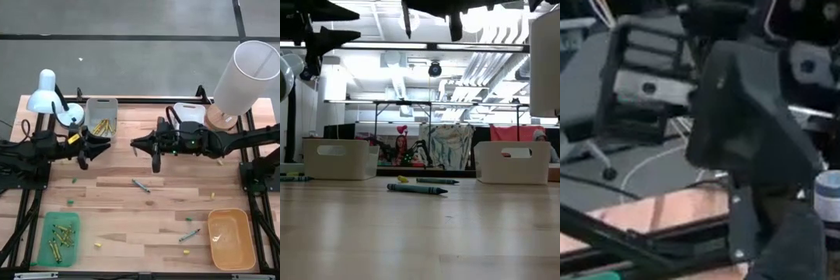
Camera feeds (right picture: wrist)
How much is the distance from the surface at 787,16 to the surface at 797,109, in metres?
0.046 metres

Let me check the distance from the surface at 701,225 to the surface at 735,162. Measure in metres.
0.417 metres

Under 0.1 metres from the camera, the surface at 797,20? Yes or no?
no

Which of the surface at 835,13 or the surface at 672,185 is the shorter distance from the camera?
the surface at 835,13

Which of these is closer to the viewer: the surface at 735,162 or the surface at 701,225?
the surface at 735,162

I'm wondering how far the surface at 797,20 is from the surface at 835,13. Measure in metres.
0.020 metres

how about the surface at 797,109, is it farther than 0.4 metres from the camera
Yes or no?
no

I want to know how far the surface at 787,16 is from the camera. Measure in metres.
0.254 metres

